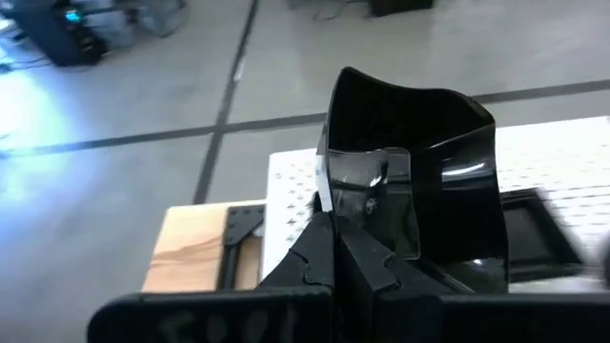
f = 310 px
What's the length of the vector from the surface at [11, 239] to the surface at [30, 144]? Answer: Approx. 0.84 meters
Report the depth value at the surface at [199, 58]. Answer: Approx. 2.43 meters
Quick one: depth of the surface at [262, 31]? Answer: Approx. 2.52 meters
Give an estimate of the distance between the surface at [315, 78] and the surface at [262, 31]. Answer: Approx. 0.84 meters
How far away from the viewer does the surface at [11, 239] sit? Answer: Approx. 1.59 meters
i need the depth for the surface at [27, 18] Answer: Approx. 2.44 meters
